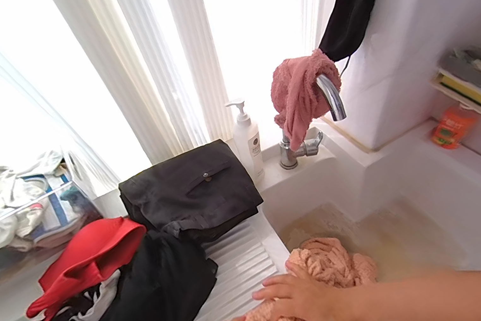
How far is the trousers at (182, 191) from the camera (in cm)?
54.6
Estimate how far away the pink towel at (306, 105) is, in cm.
47.8
